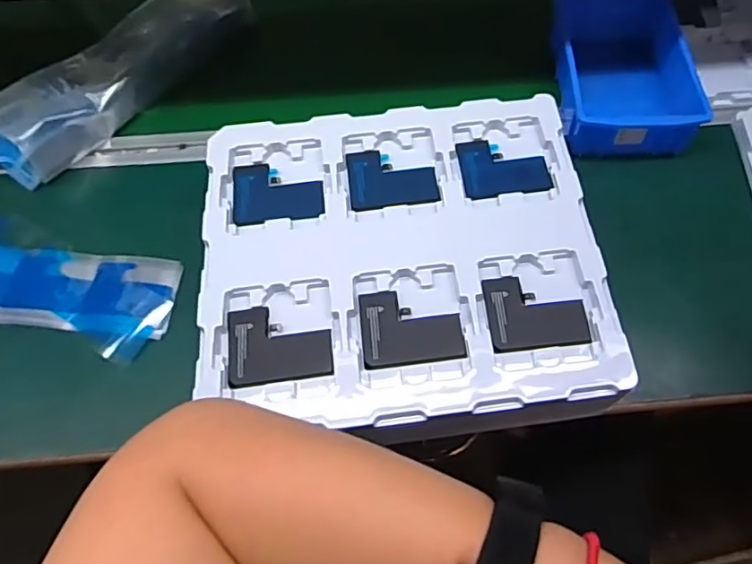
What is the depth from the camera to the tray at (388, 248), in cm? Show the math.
Edge pixels: (195, 368), (637, 371)
Real span across the view ≈ 36.0 cm
Span in the image = √((637 − 195)² + (371 − 368)²) = 442 px
Focal length ≈ 570 px
Distance from the camera = focal length × real span / span in the image = 570 × 36.0 / 442 = 46.4 cm
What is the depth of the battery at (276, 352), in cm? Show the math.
Edge pixels: (227, 347), (332, 347)
Real span across the view ≈ 7.9 cm
Span in the image = 332 − 227 = 105 px
Distance from the camera = focal length × real span / span in the image = 570 × 7.9 / 105 = 42.9 cm
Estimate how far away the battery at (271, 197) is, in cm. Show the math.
Edge pixels: (232, 197), (323, 187)
Real span across the view ≈ 7.9 cm
Span in the image = √((323 − 232)² + (197 − 187)²) = 92 px
Distance from the camera = focal length × real span / span in the image = 570 × 7.9 / 92 = 48.9 cm
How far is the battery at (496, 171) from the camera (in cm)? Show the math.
Edge pixels: (460, 172), (546, 162)
Real span across the view ≈ 7.7 cm
Span in the image = √((546 − 460)² + (172 − 162)²) = 87 px
Distance from the camera = focal length × real span / span in the image = 570 × 7.7 / 87 = 50.4 cm
